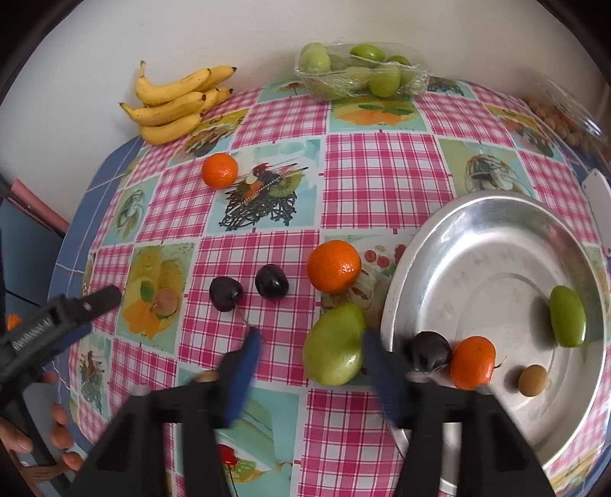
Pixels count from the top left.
Reading the photo as a north-up map, which of the tangerine located at [334, 264] or the green fruit located at [332, 347] would you reach first when walking in from its northern edge?
=> the tangerine
In a selfie-style mirrored version of this photo, is the steel plate located at [482, 266] on the right side?
=> no
